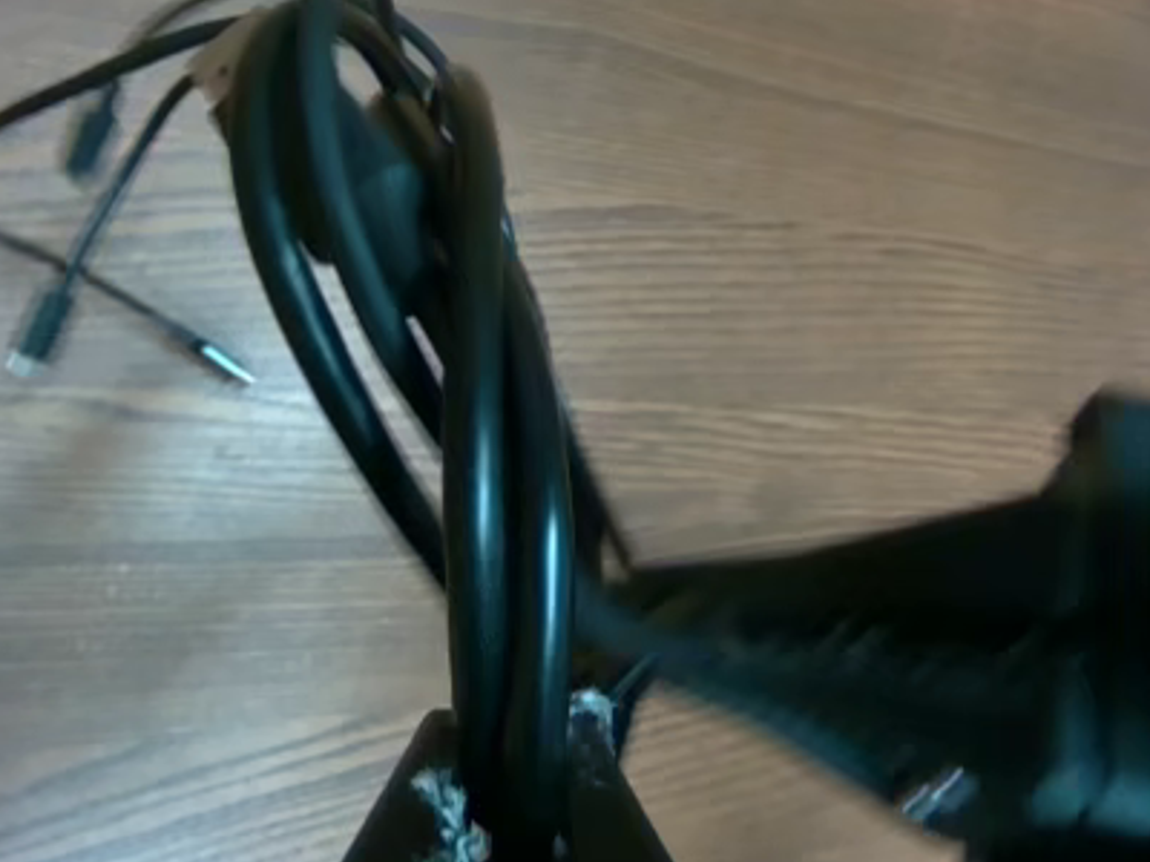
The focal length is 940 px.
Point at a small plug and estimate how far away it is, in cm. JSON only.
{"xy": [50, 308], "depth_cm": 43.0}
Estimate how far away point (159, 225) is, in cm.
45.1
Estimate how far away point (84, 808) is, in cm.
42.3
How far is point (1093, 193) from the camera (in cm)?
73.3
